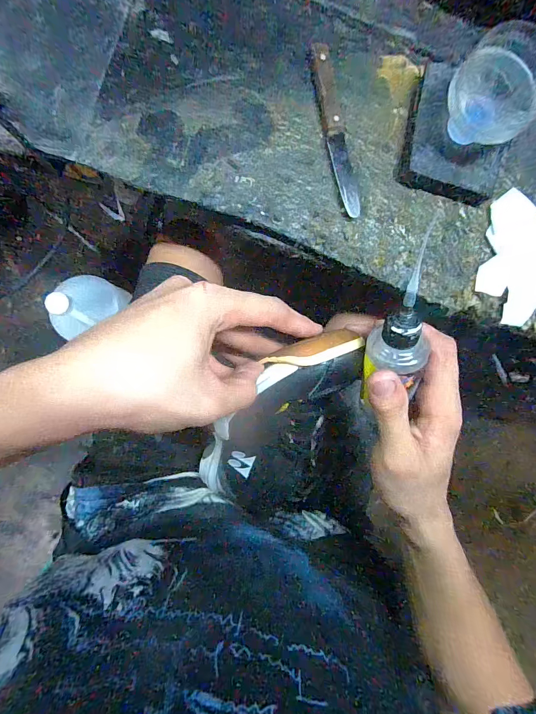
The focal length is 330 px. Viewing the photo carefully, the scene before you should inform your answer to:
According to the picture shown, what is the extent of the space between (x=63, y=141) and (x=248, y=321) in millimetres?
268

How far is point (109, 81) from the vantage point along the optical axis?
310 millimetres

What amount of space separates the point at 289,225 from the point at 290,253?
3.0 cm

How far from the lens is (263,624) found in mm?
245

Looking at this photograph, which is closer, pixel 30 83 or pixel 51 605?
pixel 51 605

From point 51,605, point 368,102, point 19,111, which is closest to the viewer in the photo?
point 51,605

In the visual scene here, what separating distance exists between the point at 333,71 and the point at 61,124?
0.263m

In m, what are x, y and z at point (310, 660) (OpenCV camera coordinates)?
(0.029, 0.206, 0.225)

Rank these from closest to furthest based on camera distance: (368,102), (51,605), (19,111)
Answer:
(51,605) → (19,111) → (368,102)

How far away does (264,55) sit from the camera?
0.319m

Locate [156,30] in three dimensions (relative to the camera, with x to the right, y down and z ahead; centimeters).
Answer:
(-10.5, -30.8, 31.3)

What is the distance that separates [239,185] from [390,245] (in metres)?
0.162

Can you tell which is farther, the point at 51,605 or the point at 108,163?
the point at 108,163

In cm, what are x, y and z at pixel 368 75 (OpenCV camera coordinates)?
(10.1, -28.4, 33.5)

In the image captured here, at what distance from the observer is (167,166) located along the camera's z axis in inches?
12.24

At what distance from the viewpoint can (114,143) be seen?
0.308 metres

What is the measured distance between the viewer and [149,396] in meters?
0.156

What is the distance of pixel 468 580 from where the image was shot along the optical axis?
268 millimetres

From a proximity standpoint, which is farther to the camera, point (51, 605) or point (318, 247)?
point (318, 247)

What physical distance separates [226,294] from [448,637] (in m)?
0.297

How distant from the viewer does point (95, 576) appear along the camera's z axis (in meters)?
0.269

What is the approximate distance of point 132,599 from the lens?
0.254 m

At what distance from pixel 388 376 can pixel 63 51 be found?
40.3cm
